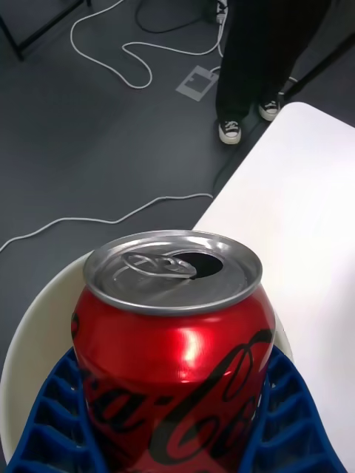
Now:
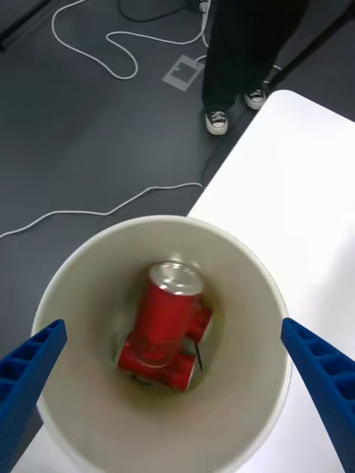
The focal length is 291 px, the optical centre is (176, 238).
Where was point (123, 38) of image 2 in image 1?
[139, 48]
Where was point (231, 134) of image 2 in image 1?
[243, 144]
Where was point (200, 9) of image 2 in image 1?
[217, 21]
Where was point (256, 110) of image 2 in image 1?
[269, 121]
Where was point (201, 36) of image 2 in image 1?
[217, 47]
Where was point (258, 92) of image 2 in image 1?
[273, 103]
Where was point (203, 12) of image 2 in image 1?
[220, 24]
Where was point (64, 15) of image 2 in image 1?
[82, 26]
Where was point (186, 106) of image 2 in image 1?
[199, 116]
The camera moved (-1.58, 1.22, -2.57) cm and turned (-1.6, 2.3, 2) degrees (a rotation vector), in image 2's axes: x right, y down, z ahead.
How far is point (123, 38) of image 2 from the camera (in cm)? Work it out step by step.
Same point in image 1: (139, 48)
Lens distortion: small
With the camera's turn undone = (139, 48) rotated by (1.6, -2.3, -2) degrees = (119, 37)
Disparity in x = 119 - 123 = -4 px, too small to triangulate
Depth by eye ≈ 159.5 cm
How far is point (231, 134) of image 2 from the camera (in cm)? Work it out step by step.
Same point in image 1: (243, 144)
Lens distortion: small
With the camera's turn undone = (243, 144) rotated by (1.6, -2.3, -2) degrees = (228, 134)
Disparity in x = 228 - 231 = -3 px, too small to triangulate
Depth by eye ≈ 140.7 cm
